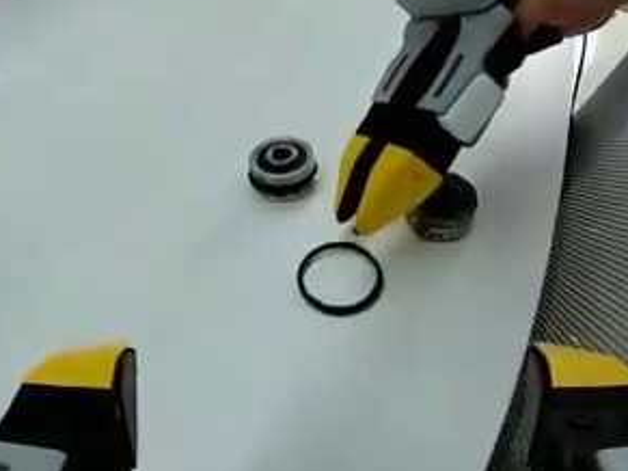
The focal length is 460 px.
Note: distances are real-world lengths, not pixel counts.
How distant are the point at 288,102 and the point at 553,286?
0.241 meters

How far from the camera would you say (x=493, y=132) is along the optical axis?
0.319 m

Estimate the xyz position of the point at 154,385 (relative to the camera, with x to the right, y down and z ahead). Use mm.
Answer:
(-78, 76, 207)

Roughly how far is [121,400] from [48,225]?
0.766ft

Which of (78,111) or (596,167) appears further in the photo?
(78,111)

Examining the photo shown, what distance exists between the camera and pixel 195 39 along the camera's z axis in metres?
0.446

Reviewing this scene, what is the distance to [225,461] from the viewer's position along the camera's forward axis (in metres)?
0.183

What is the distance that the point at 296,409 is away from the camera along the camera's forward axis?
0.198 meters

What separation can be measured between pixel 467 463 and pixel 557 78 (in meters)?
0.352

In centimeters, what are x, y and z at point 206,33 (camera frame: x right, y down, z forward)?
(-12.3, -21.7, 45.8)

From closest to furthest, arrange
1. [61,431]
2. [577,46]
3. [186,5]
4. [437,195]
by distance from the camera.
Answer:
[61,431], [437,195], [577,46], [186,5]

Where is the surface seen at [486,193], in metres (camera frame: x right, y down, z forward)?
(0.110, -0.025, 0.277)

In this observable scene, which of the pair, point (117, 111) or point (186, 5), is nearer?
point (117, 111)

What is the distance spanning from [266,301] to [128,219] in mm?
112

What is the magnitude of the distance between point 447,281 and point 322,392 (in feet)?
0.292

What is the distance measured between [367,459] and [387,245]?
121mm

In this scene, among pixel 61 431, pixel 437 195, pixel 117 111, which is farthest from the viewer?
pixel 117 111

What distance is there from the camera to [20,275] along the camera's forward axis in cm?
24.9

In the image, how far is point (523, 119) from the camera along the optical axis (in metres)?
0.328

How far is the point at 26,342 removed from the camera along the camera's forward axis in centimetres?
21.9

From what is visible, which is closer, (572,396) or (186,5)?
(572,396)

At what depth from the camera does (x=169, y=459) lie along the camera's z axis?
0.600 feet

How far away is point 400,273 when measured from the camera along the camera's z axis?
24.4 cm
